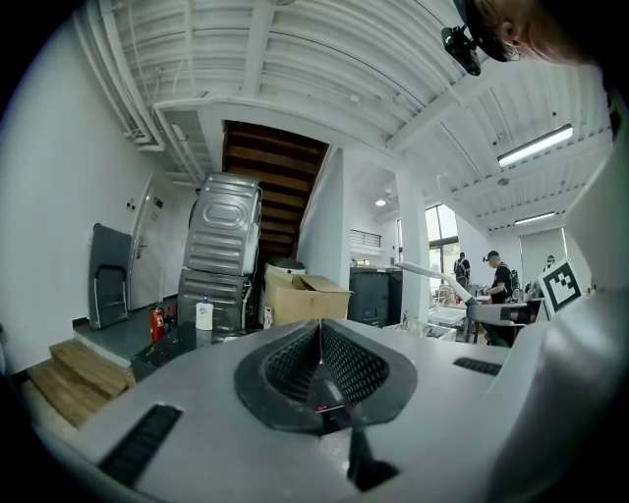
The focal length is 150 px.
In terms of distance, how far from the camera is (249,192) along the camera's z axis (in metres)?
1.13

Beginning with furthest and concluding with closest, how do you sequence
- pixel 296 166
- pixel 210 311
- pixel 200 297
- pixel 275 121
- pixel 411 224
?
pixel 296 166, pixel 411 224, pixel 275 121, pixel 200 297, pixel 210 311

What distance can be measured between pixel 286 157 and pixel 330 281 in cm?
163.0

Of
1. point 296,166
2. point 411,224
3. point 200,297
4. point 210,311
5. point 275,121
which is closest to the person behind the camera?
point 210,311

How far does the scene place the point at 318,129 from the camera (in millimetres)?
1286

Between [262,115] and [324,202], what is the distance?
1.22m

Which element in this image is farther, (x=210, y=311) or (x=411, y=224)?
(x=411, y=224)

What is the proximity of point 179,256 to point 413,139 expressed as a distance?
4.06 metres

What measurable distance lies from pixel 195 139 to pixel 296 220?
201.8 centimetres

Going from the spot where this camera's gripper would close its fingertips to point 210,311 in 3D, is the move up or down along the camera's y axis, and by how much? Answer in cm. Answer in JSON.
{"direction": "down", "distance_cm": 28.7}

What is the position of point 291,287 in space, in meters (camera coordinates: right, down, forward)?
(-0.218, 0.327, 1.242)

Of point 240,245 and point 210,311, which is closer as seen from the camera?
point 210,311

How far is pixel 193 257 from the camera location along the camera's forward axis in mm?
920

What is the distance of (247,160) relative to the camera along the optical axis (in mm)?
1593

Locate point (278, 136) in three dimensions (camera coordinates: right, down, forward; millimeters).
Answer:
(-453, -1350, 1483)

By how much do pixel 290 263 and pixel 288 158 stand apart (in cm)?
137.6

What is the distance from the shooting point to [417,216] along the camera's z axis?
150.1cm

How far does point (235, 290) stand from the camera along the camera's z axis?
1.02 meters

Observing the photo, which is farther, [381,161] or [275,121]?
[381,161]

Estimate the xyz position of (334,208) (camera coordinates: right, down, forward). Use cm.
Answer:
(19.7, -45.1, 159.7)

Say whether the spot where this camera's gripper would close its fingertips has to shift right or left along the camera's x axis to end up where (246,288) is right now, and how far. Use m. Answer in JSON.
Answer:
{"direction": "left", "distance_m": 0.572}

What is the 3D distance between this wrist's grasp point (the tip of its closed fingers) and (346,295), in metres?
0.96

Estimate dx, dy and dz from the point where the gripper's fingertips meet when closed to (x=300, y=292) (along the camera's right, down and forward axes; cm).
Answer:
(-11.2, 21.6, 79.8)

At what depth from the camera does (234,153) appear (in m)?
1.49

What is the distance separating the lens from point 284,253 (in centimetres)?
301.5

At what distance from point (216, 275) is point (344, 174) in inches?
60.44

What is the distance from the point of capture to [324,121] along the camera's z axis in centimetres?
118.8
